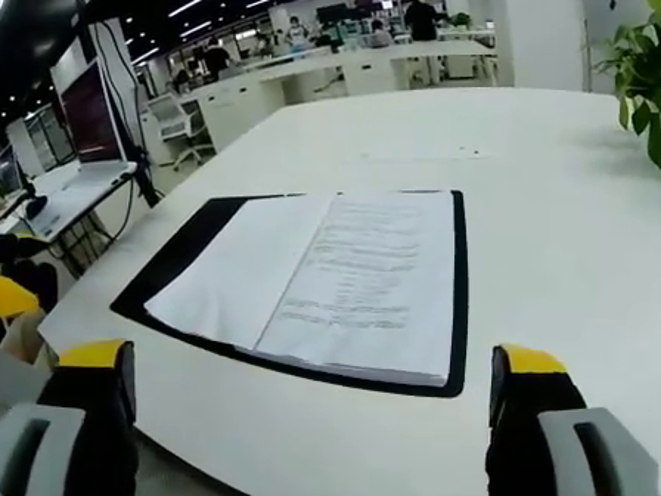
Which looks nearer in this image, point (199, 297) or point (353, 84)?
point (199, 297)

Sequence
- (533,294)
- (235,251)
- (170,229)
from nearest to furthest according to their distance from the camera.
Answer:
1. (533,294)
2. (235,251)
3. (170,229)

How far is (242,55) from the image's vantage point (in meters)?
5.091

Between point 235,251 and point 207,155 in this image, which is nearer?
point 235,251

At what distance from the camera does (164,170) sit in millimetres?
3128

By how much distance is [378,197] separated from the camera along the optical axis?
1.523 ft

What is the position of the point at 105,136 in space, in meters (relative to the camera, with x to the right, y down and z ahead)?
(-0.474, -0.226, 0.502)

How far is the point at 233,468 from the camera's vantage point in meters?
0.206

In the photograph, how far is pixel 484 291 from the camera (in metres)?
0.298

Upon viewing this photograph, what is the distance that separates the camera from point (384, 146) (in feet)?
2.089

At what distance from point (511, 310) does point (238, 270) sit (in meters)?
0.334

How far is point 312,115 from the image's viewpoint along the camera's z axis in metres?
0.970

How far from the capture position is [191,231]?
530mm

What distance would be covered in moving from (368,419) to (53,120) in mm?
6060

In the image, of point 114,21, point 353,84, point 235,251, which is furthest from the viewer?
point 114,21

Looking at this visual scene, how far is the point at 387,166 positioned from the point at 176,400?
505mm

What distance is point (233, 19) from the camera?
15.427 ft

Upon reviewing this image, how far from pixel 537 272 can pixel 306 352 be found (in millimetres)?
263

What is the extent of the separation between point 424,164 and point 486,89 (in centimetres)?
63.9

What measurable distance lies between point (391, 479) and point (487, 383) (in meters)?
0.111

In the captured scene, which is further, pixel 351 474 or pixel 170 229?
pixel 170 229

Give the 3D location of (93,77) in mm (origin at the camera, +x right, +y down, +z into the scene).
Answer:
(-473, -332, 419)

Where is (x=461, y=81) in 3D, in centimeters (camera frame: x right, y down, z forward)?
(195.2, -234.1, 378.2)
